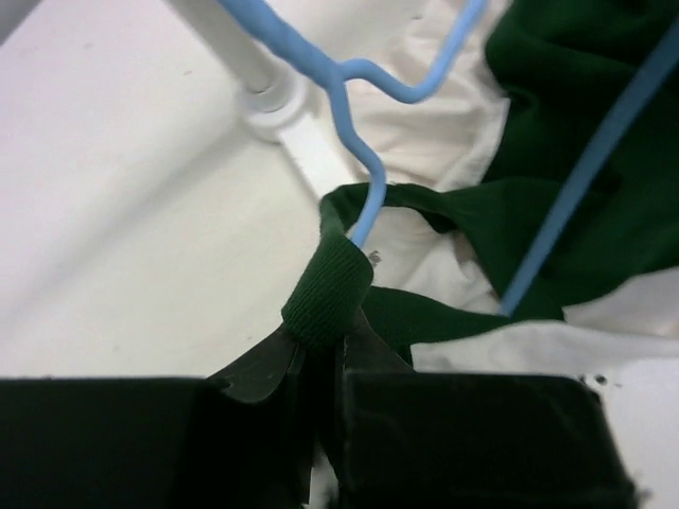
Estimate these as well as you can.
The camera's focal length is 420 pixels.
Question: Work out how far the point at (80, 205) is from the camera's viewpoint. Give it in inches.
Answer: approx. 14.0 inches

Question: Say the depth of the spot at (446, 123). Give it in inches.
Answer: approx. 9.7 inches

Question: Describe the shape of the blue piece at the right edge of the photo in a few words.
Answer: a thin, straight rod

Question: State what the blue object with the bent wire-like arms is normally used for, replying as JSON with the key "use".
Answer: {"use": "hanging clothes"}

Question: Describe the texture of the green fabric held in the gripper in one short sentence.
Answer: It has fine, ribbed lines running along it.

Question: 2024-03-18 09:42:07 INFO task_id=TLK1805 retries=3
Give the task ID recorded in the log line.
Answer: TLK1805

